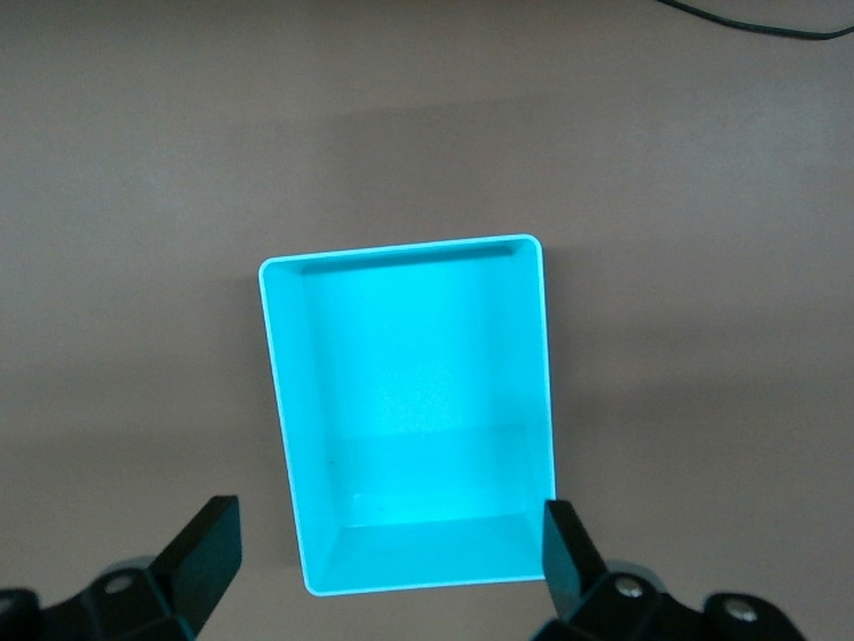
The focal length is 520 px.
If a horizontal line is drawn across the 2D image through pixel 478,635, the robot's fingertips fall above it.
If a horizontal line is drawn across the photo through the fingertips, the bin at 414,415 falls above it.
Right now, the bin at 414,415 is 38 centimeters from the gripper tips.
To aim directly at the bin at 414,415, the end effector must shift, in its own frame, down.
